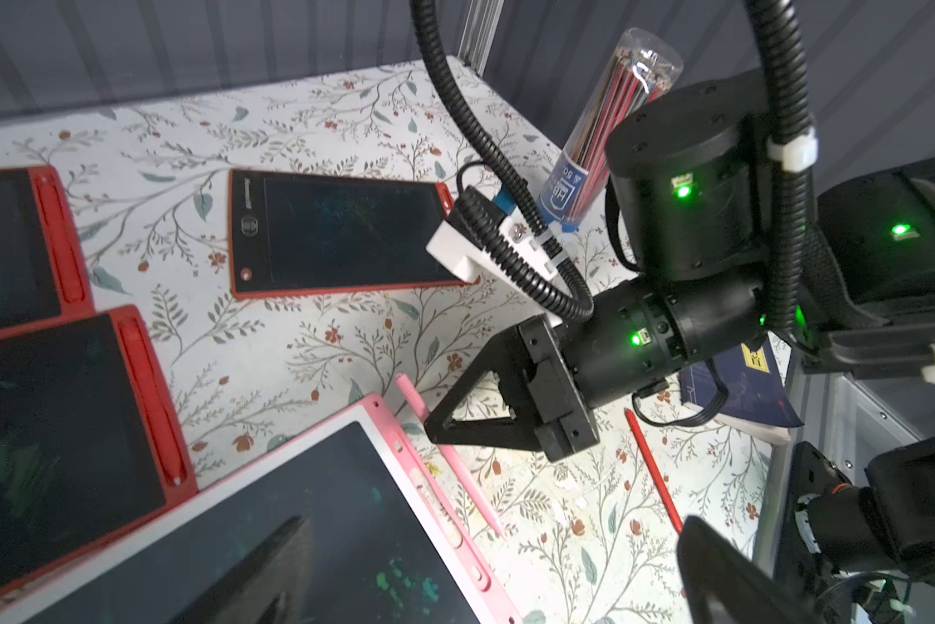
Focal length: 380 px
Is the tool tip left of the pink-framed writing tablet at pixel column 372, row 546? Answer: No.
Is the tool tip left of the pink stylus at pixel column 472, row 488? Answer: No.
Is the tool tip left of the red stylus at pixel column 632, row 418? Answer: Yes.
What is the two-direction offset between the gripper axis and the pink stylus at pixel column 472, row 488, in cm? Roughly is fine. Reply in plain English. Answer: To center the pink stylus at pixel column 472, row 488 on the tool axis, the gripper moves 1 cm left and 12 cm down.
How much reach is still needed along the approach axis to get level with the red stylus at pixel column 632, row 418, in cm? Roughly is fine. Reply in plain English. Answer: The axial distance from the jaws to the red stylus at pixel column 632, row 418 is 23 cm.
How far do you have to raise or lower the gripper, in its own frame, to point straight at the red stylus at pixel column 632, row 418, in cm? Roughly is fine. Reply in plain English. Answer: The up/down move of the end effector in its own frame that lines it up with the red stylus at pixel column 632, row 418 is 16 cm down.
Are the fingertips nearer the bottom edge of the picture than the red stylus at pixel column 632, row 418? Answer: Yes.
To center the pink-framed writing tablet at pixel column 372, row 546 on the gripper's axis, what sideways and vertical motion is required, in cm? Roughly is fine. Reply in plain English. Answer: The in-plane displacement from the gripper axis to the pink-framed writing tablet at pixel column 372, row 546 amounts to 8 cm left and 15 cm down.
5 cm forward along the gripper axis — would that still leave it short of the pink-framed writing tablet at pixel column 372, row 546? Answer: Yes.
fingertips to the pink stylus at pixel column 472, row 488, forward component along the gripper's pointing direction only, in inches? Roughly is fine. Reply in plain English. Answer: The pink stylus at pixel column 472, row 488 lies ahead of the gripper tips, along the gripper axis, by 5 in.
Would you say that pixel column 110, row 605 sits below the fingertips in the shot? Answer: Yes.
